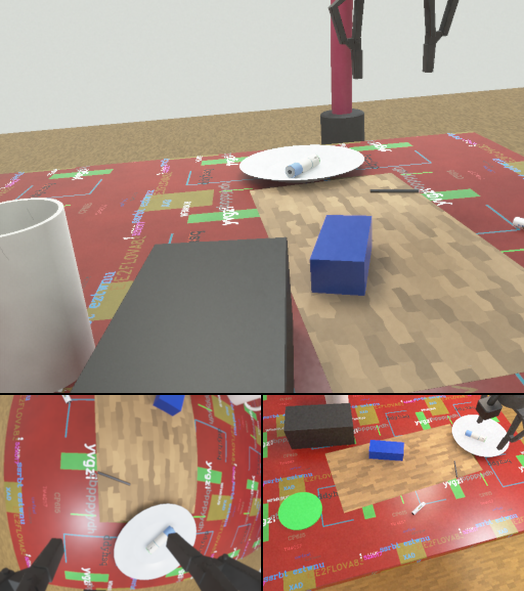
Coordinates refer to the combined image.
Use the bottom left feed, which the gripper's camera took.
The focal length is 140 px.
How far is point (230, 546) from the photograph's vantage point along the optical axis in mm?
350

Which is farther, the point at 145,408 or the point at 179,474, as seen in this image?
the point at 179,474

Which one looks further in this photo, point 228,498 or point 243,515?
point 243,515

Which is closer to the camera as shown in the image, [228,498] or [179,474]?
[179,474]

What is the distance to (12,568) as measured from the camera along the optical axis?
0.817 meters

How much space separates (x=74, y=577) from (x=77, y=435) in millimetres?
299

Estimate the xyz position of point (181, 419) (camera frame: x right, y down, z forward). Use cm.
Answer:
(10.8, -14.3, 23.2)

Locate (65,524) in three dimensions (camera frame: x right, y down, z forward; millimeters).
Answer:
(-116, 57, 221)

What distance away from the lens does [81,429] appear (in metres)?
0.197

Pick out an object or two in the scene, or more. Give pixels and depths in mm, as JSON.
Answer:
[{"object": "plate", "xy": [145, 534], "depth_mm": 255}, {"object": "block", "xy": [170, 395], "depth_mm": 188}]

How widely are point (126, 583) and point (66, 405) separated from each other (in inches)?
15.66

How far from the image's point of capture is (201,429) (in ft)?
0.807

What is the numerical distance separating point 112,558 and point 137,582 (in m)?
0.110

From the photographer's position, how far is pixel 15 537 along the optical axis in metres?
0.201

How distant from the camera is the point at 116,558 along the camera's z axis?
0.784 feet

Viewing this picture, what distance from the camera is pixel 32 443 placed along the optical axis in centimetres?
18.0

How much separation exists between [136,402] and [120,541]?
254mm

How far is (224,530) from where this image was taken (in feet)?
1.055
